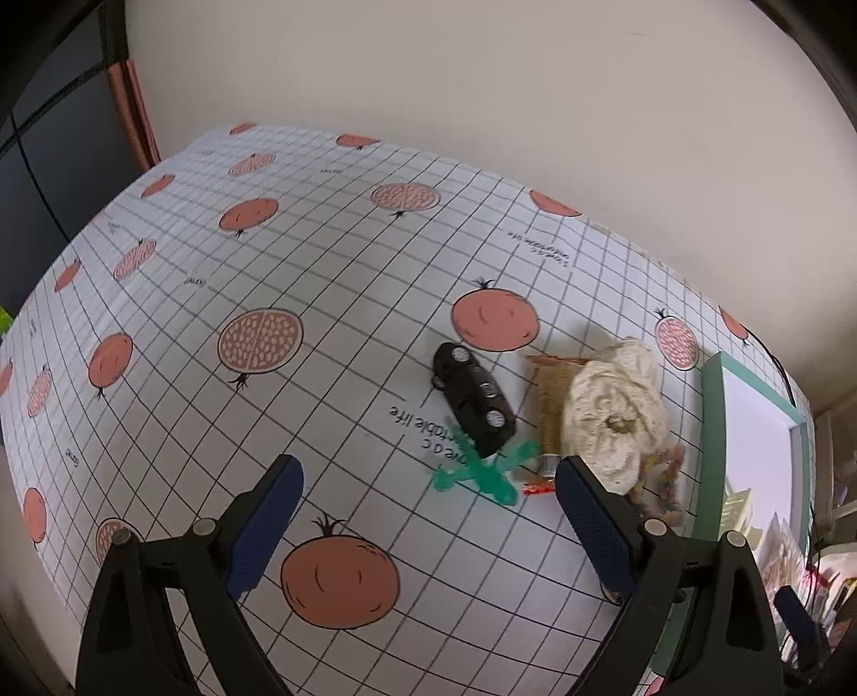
- Assuming x increases rightward, does the pomegranate-print grid cloth at x=267, y=331 have a smaller x-coordinate than the image's centre pixel?
A) yes B) no
- A
- Would lifting the pomegranate-print grid cloth at x=267, y=331 straight up in the picture leave it on the left side of the image?
A) no B) yes
- B
